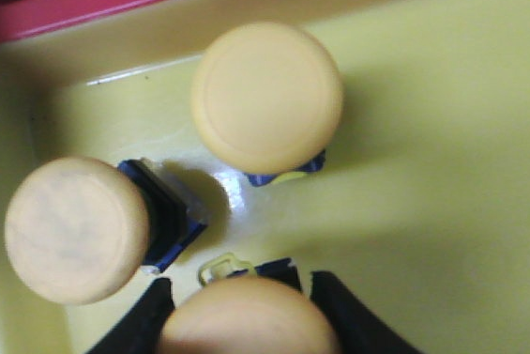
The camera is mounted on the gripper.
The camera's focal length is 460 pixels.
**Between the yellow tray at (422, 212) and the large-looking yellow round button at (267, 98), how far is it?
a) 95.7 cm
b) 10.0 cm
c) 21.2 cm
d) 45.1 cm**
b

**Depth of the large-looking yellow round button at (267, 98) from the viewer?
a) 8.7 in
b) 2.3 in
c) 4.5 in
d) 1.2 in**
c

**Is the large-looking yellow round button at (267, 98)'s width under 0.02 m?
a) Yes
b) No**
b

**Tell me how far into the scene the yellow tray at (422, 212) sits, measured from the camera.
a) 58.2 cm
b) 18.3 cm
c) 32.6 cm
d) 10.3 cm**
b

